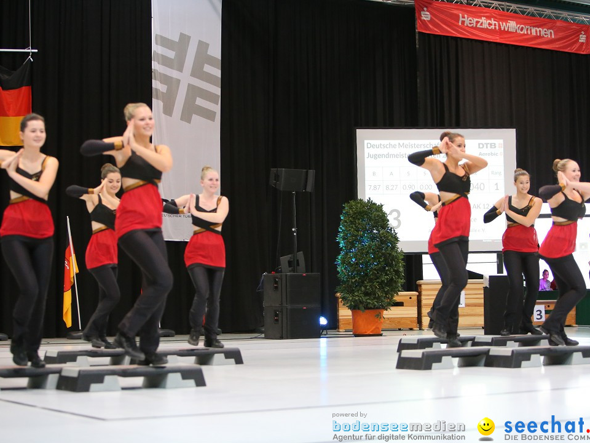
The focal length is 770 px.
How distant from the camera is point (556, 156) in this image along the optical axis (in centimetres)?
1429

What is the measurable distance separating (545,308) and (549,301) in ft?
1.23

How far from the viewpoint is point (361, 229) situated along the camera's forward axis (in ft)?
35.1

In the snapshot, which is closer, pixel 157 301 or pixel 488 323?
pixel 157 301

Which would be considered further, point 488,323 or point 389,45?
point 389,45

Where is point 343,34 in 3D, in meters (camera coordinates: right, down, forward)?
(0.81, -3.13, 13.01)

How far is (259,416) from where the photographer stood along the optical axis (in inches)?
113

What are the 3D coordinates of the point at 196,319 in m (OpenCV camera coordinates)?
(-0.78, 0.77, 6.11)

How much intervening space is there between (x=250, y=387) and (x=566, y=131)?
11.8 meters

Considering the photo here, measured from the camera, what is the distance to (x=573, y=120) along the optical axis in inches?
567

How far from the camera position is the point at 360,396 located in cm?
345

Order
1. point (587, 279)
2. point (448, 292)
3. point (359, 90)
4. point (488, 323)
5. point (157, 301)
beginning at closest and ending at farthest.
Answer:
point (157, 301)
point (448, 292)
point (488, 323)
point (359, 90)
point (587, 279)

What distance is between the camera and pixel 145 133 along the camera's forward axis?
4044 millimetres

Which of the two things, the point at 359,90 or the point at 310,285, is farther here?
the point at 359,90

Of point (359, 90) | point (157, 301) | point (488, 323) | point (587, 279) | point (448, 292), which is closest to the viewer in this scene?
point (157, 301)

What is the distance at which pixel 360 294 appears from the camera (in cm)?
1050

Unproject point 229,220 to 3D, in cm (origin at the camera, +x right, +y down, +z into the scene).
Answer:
(-99, -1, 1173)

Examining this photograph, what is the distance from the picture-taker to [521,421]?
103 inches

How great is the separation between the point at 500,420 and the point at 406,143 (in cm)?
945

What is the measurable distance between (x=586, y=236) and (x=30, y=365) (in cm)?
1277

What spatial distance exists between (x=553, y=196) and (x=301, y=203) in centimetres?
693

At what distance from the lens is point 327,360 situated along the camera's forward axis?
5959mm

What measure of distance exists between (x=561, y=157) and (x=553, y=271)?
901cm
